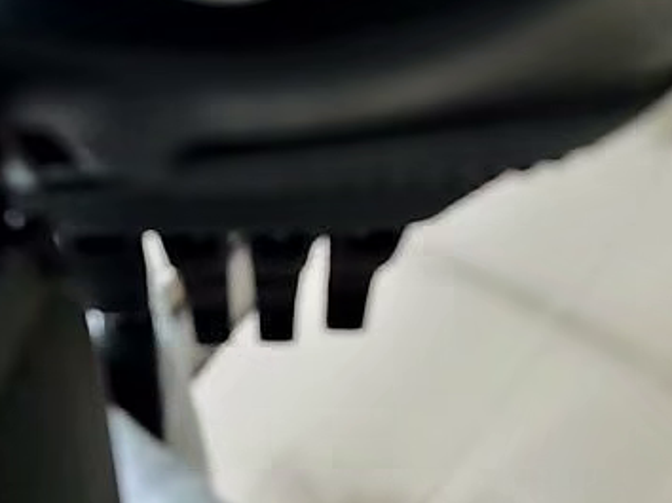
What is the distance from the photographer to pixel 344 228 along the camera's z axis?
0.066 m

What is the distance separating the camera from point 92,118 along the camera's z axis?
48mm

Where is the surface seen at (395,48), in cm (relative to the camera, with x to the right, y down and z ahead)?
(0.4, -1.6, 4.9)

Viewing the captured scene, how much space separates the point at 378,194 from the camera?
0.206 ft

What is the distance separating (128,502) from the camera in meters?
0.088

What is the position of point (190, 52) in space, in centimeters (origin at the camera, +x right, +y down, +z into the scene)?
(-1.1, -1.5, 4.6)

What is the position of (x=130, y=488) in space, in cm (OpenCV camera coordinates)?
(-3.5, 4.0, 9.0)

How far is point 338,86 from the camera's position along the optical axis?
5.0 centimetres

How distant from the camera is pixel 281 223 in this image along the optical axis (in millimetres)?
62

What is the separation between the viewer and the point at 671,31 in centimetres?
5.7

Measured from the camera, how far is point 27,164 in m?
0.051

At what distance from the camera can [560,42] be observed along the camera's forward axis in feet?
0.173

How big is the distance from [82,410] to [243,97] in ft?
0.120

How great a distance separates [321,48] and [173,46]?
11mm

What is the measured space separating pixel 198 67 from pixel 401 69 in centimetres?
1.6

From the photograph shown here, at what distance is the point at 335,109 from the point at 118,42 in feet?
0.059

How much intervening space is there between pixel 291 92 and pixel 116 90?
0.014m
